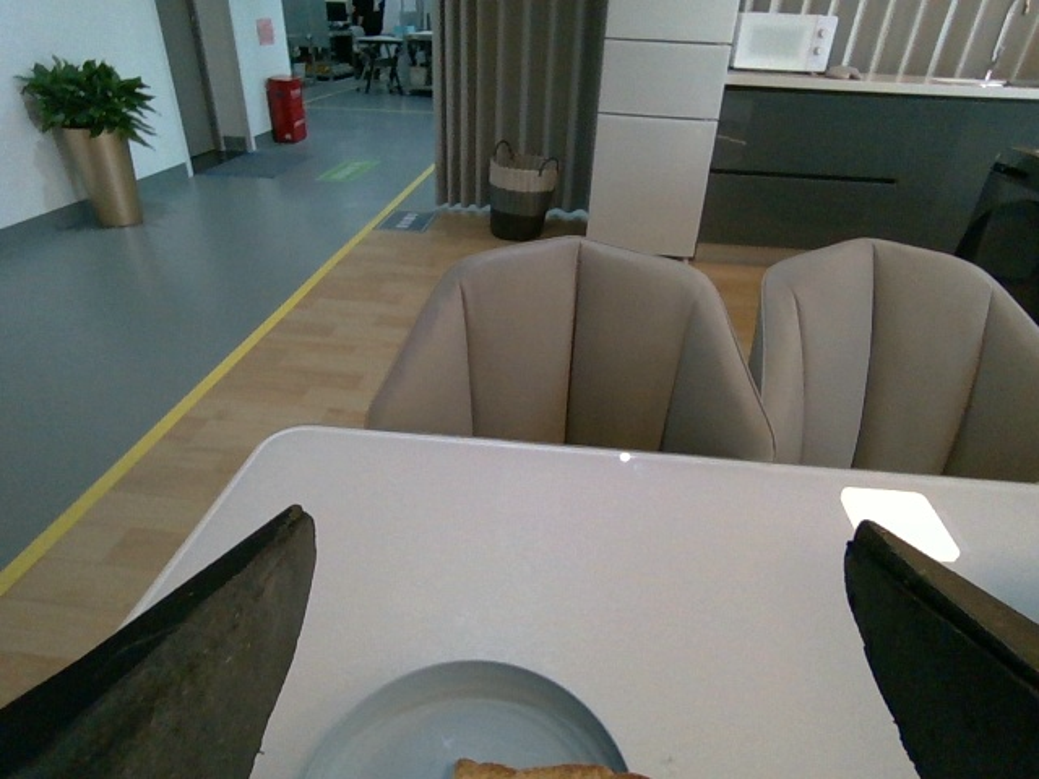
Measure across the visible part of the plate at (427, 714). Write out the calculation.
Physical span ≈ 17.1 cm
Edge pixels: (332, 725), (592, 713)
Span in the image = √((592 − 332)² + (725 − 713)²) = 260 px
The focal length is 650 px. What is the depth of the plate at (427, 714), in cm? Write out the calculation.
Depth = focal length × physical span / span in the image = 650 × 17.1 / 260 = 42.8 cm
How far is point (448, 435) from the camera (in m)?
0.831
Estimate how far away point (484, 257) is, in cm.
78.7
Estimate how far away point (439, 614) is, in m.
0.526
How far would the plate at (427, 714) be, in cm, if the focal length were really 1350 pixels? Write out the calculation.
Depth = focal length × physical span / span in the image = 1350 × 17.1 / 260 = 88.8 cm
